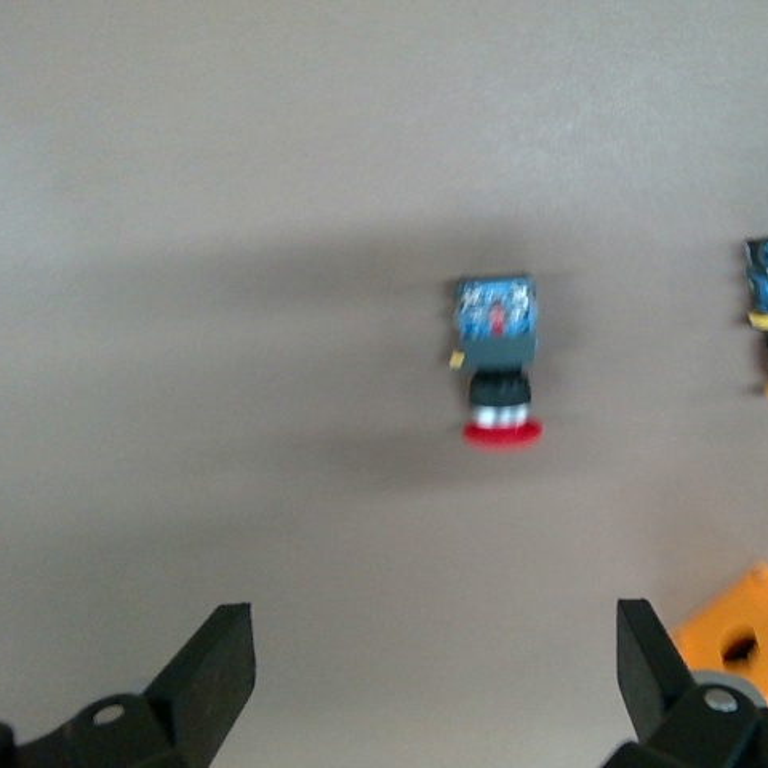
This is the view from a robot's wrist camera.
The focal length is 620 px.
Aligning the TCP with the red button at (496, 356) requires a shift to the right.
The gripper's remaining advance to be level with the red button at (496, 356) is 5 inches.
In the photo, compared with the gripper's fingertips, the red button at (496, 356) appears higher.
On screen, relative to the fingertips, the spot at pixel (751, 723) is lower.
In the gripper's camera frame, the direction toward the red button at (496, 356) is up.
